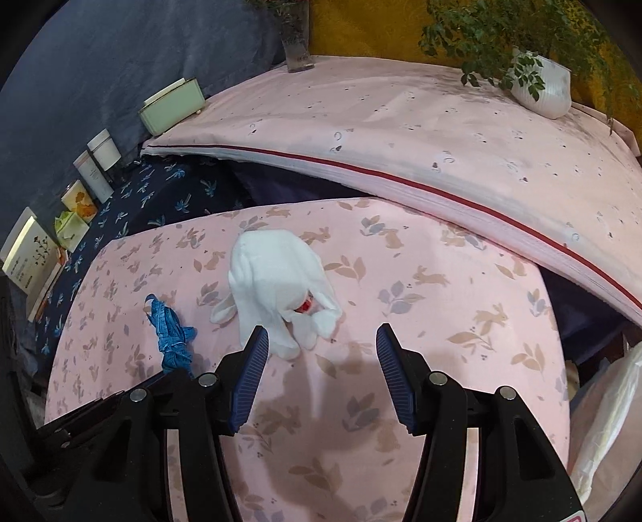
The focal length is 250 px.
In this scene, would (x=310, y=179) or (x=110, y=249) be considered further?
(x=110, y=249)

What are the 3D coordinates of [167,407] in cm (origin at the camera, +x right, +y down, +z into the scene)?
(-5.4, 4.8, 6.4)

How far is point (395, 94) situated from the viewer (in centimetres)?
33.7

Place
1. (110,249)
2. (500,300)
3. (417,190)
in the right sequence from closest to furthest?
(500,300), (417,190), (110,249)

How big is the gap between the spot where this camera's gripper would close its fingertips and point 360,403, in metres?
0.053

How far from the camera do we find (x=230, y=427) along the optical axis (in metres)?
0.062

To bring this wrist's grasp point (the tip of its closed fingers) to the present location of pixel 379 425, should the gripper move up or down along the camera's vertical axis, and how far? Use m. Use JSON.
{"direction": "down", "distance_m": 0.058}

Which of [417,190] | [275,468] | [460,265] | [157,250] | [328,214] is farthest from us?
[157,250]

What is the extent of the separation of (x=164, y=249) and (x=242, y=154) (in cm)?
16.8

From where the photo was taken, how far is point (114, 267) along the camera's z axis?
0.286 metres

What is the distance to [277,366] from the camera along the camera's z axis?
163 millimetres

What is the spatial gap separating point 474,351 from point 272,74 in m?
0.959

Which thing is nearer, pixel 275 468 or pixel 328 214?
pixel 275 468

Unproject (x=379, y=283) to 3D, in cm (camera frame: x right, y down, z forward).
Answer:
(4.3, 1.0, 18.5)

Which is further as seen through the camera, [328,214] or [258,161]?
[258,161]

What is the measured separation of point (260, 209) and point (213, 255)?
0.241ft

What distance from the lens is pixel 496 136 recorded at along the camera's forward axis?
0.744 ft

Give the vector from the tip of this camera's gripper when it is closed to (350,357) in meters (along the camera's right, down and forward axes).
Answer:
(0.017, 0.021, 0.028)

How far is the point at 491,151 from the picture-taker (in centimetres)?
20.3

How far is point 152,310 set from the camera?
17.6 centimetres

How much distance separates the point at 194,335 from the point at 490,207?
10.71 inches

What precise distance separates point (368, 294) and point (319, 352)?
56 millimetres

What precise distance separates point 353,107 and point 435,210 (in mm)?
233

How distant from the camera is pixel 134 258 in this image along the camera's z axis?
0.280 m

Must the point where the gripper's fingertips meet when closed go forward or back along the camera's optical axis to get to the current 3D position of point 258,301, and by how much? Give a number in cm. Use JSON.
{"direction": "forward", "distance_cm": 3.9}

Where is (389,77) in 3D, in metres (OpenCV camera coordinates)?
(0.150, -0.430, 0.418)

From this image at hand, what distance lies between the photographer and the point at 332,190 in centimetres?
26.9
